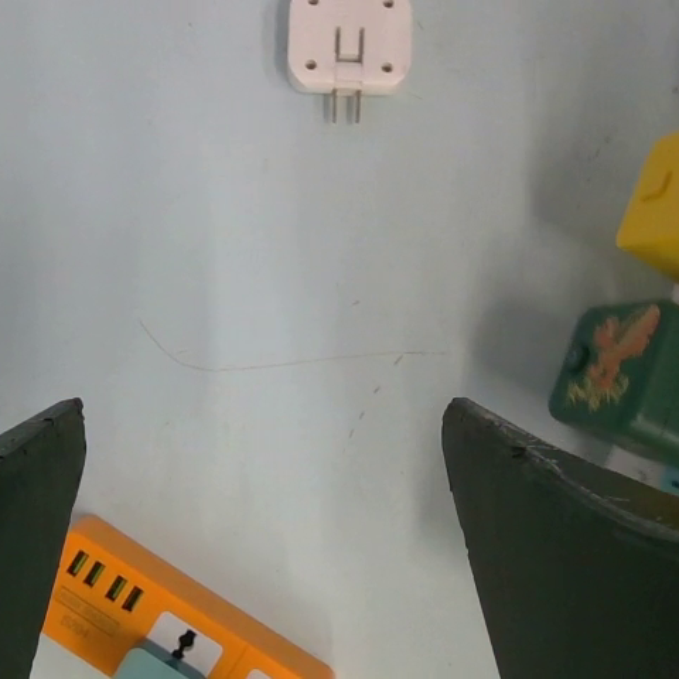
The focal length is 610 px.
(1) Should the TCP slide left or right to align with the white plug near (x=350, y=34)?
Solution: right
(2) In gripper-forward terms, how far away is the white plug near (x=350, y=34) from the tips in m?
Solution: about 0.248 m
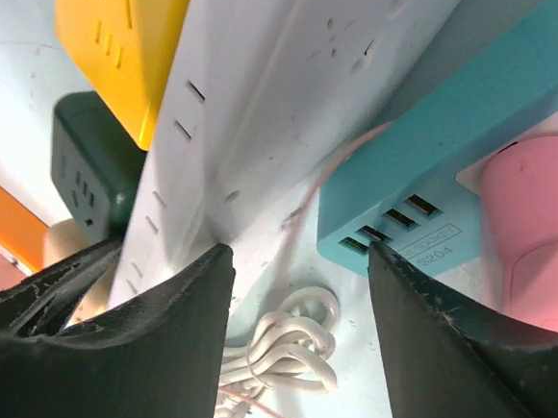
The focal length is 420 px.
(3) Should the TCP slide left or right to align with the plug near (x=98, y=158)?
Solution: left
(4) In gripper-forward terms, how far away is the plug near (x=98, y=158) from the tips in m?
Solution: about 0.033 m
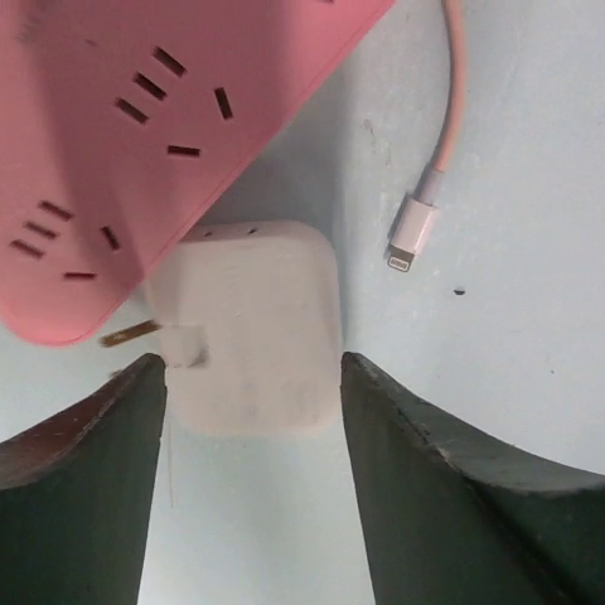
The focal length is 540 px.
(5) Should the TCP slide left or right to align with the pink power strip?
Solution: left
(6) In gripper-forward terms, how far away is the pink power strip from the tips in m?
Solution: about 0.021 m
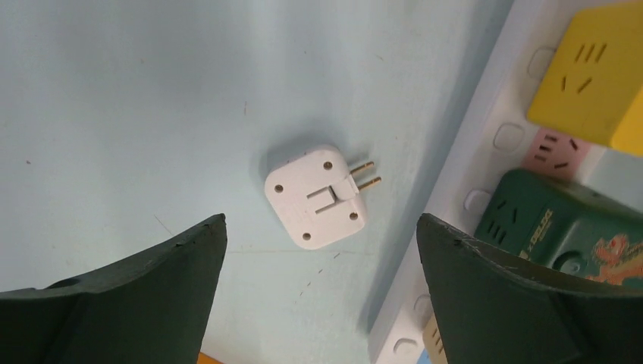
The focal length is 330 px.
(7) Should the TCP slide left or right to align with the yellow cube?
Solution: right
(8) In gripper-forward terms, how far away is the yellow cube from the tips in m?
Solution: about 0.036 m
